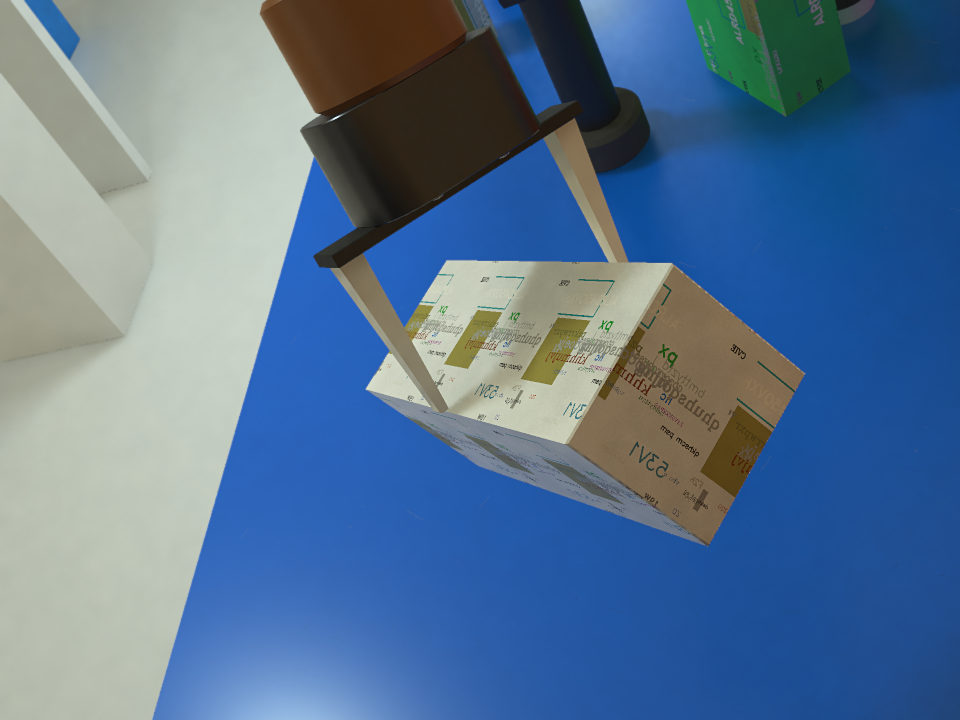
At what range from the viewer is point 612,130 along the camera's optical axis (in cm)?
105.3

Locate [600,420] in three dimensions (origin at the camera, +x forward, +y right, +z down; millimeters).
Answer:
(458, 43, 22)

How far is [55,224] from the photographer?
2453 millimetres

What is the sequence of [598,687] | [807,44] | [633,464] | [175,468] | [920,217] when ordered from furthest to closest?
1. [175,468]
2. [807,44]
3. [920,217]
4. [598,687]
5. [633,464]

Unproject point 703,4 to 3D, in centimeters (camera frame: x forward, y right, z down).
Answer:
(103.9, 18.0, -28.7)

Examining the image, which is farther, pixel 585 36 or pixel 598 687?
pixel 585 36

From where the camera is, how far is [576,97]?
1.04 metres

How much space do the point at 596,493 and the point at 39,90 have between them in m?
2.55

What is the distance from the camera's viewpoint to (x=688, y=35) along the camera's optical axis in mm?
1156

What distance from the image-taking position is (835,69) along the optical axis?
103.1 centimetres

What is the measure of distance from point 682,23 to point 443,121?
73.0 centimetres

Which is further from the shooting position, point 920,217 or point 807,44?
point 807,44

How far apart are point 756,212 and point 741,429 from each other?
52.6cm

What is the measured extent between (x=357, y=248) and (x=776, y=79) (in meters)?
0.60

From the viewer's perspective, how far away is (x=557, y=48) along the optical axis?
100.3 centimetres

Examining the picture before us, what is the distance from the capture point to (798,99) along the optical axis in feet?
3.38

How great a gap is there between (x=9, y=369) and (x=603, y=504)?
2383mm

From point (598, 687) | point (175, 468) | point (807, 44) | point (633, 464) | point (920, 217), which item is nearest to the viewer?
point (633, 464)

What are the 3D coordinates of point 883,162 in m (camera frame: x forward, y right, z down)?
(0.962, 0.302, -0.148)

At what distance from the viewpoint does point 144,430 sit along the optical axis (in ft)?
7.83

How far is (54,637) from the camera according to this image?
2131 millimetres

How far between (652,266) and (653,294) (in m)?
0.02
